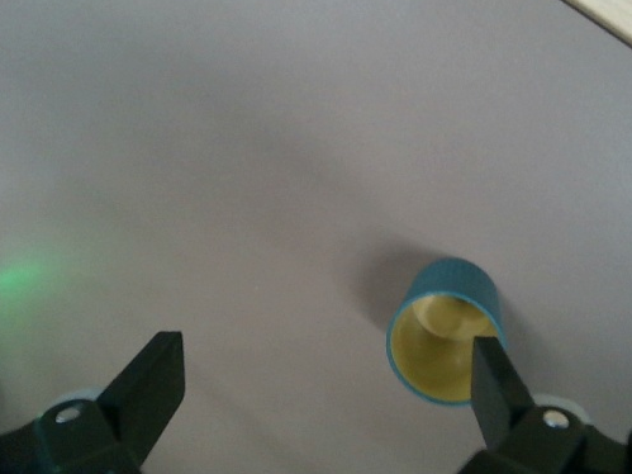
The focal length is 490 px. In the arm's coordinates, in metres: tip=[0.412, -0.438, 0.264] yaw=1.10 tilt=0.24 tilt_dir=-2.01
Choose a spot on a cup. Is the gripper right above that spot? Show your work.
Cup: pixel (450, 307)
Going straight down, the gripper lands at: (422, 218)
Gap right in the image ≈ 0.024 m
Gap up in the image ≈ -0.078 m
Image right, in the arm's axes = (cos(yaw), sin(yaw)) = (cos(1.10), sin(1.10)) = (0.454, 0.891)
Image up, in the arm's axes = (-sin(yaw), cos(yaw)) = (-0.891, 0.454)
Move = gap right × image right + gap up × image up = 0.024 × (0.454, 0.891) + (-0.078) × (-0.891, 0.454) = (0.080, -0.014) m
Goal = tip + move = (0.412, -0.438) + (0.080, -0.014) = (0.492, -0.452) m
Length of the move = √(0.080² + (-0.014)²) = 0.081 m
Lined up (within 0.02 m)? 0.081 ≥ 0.02, so no
